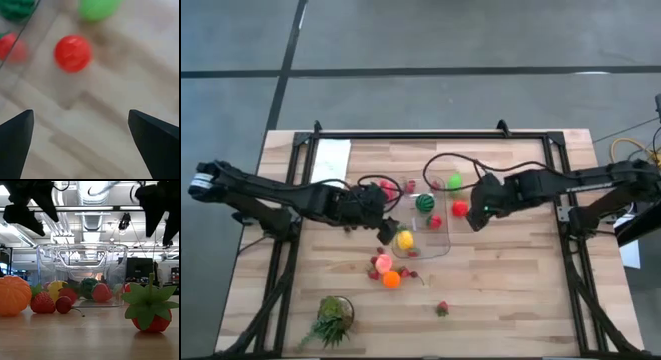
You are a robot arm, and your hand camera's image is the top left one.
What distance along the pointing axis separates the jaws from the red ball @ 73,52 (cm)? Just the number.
12.6
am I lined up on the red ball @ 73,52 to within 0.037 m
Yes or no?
Yes.
